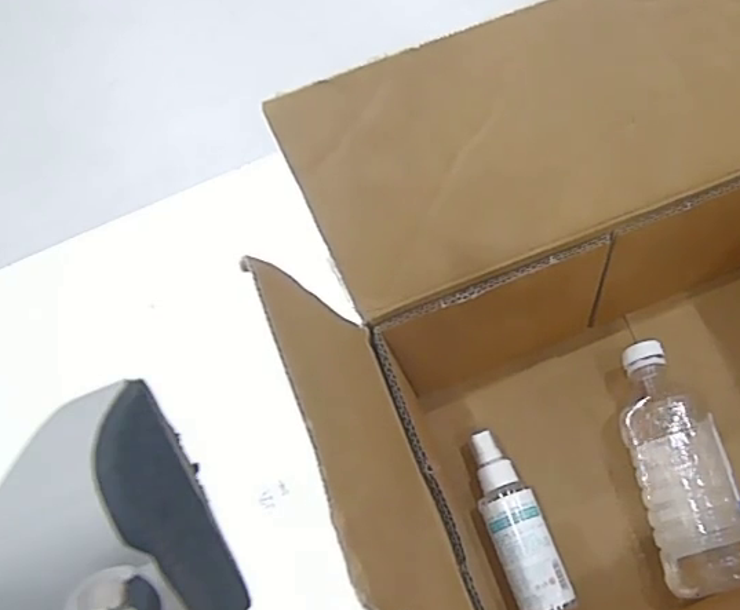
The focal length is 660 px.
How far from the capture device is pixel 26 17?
1.613m

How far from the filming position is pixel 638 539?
442mm

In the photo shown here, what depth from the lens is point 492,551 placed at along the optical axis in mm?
448

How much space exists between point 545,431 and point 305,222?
0.274 metres

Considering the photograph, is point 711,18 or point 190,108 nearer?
point 711,18

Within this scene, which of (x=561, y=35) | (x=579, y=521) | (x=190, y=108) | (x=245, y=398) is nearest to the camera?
(x=561, y=35)

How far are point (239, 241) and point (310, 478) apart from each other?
0.217 m

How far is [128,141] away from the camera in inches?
56.86

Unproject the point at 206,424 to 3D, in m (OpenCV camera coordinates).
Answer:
(-0.130, 0.097, 0.551)

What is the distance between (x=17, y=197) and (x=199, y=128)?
377 mm

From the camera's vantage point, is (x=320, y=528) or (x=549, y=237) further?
(x=320, y=528)

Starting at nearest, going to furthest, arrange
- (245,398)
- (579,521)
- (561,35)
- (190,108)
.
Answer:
(561,35) → (579,521) → (245,398) → (190,108)

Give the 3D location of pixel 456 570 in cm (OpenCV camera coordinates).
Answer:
(4.3, 13.6, 32.2)

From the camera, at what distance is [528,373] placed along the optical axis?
50.6 centimetres

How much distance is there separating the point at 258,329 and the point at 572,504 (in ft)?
0.960

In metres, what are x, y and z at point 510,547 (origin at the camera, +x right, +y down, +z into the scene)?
(0.094, 0.166, 0.428)

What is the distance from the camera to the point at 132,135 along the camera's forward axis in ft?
4.748

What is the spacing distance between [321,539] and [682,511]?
0.879 feet

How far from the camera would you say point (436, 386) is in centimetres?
50.2

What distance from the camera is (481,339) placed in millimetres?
445

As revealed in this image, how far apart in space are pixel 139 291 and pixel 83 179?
926mm

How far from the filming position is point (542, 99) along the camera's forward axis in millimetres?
343

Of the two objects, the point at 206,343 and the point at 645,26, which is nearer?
the point at 645,26
